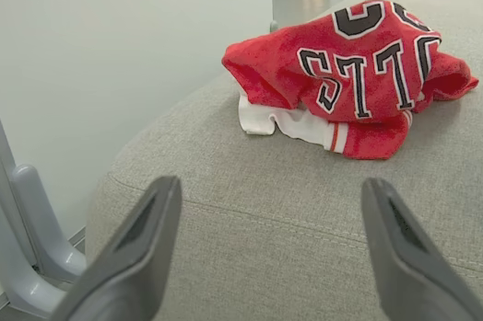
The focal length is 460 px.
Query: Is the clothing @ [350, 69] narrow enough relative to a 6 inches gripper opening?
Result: yep
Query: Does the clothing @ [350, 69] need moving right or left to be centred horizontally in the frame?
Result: left
